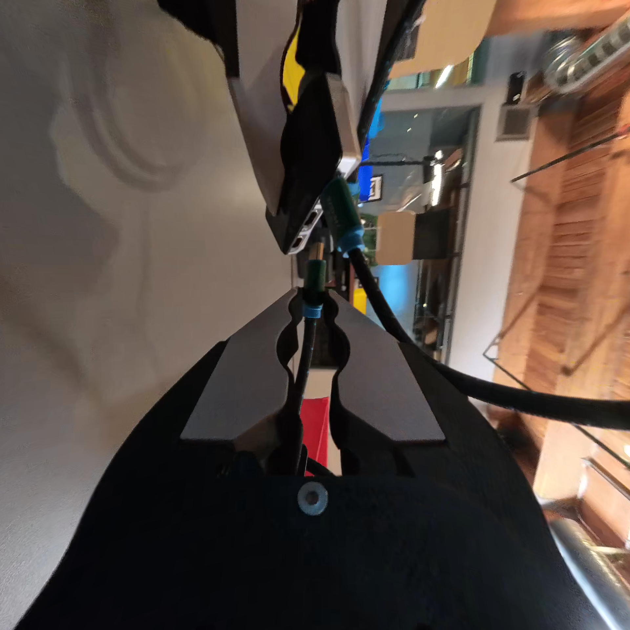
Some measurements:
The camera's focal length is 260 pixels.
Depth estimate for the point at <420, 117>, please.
3.50 metres
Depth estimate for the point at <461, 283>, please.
3.85 metres
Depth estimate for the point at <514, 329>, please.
3.79 metres
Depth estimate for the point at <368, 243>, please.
2.18 metres
